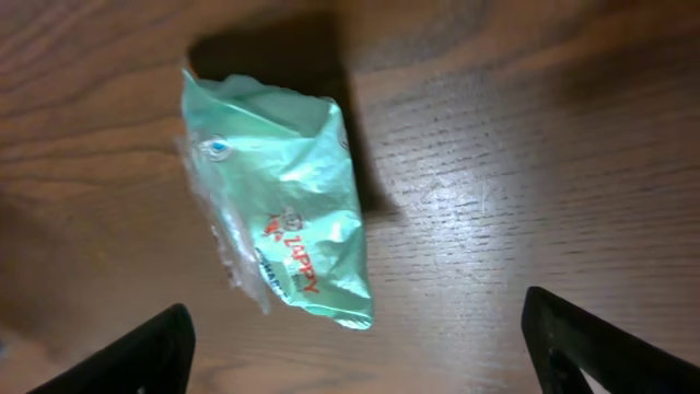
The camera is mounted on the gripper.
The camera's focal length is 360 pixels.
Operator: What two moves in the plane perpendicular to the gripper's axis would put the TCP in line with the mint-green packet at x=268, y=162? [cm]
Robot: 3.0 to the left, 2.6 up
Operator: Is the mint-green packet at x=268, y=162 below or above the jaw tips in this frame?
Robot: above
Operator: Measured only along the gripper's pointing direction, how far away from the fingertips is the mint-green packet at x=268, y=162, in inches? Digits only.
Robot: 2.2
